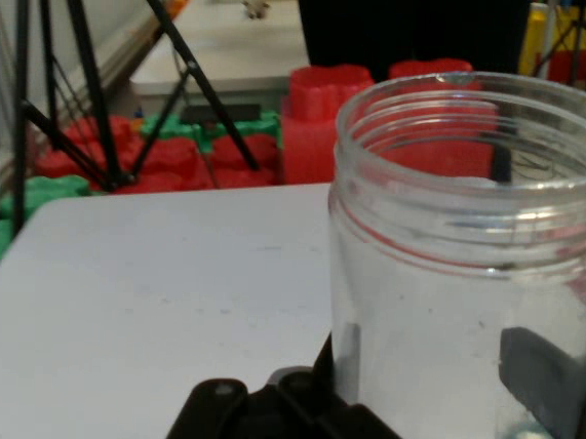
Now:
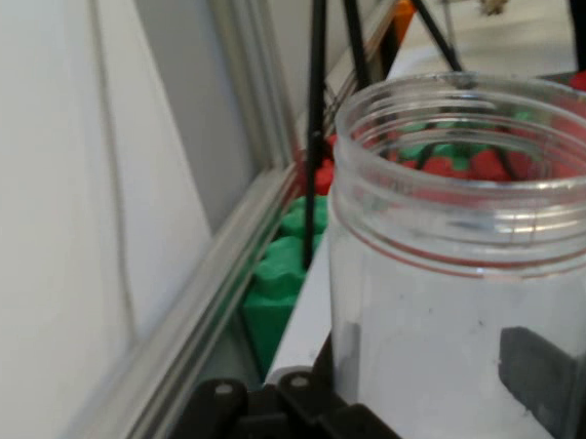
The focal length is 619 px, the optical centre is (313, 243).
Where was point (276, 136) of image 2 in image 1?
[1, 113]
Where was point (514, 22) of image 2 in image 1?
[273, 26]
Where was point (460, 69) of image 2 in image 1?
[188, 53]
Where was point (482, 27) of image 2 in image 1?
[245, 27]
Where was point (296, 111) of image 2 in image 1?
[34, 90]
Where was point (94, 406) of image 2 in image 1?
out of view
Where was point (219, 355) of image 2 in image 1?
out of view
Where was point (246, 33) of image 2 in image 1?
out of view
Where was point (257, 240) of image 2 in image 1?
out of view
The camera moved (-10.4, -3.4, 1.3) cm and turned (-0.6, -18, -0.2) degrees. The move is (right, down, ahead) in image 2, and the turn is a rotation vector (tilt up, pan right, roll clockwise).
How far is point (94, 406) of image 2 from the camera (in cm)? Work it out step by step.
Same point in image 1: out of view, so can't triangulate
Depth ≈ 64.8 cm
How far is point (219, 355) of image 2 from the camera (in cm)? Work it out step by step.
Same point in image 1: out of view, so can't triangulate
Depth ≈ 95.1 cm
